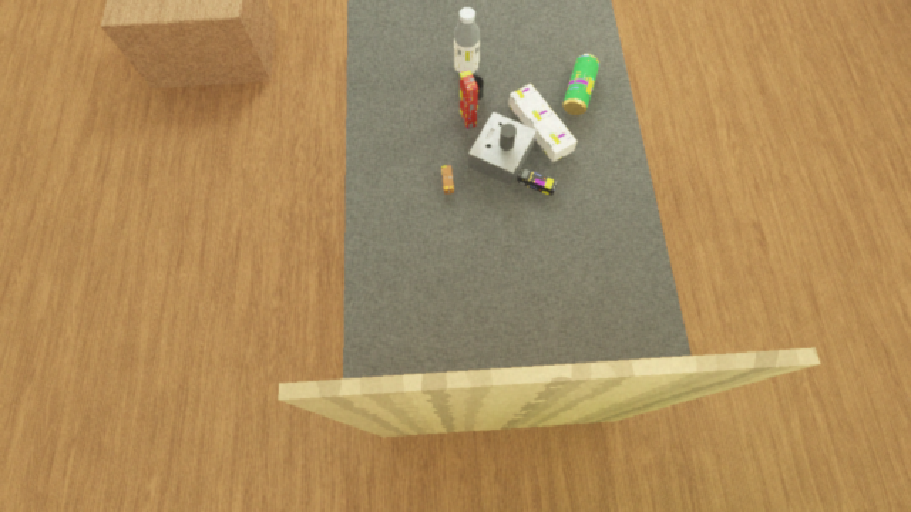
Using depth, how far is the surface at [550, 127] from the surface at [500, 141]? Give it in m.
roughly 0.131 m
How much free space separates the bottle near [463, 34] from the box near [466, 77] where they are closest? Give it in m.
roughly 0.084 m
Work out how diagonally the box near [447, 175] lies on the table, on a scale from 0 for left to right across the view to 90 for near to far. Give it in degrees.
roughly 84°
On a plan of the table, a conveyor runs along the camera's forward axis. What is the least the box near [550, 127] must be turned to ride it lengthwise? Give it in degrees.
roughly 29°
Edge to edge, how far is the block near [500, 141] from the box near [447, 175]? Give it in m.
roughly 0.038 m
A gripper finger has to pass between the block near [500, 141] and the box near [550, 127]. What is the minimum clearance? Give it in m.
roughly 0.011 m
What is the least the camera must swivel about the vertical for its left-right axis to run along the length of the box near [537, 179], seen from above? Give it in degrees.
roughly 25°
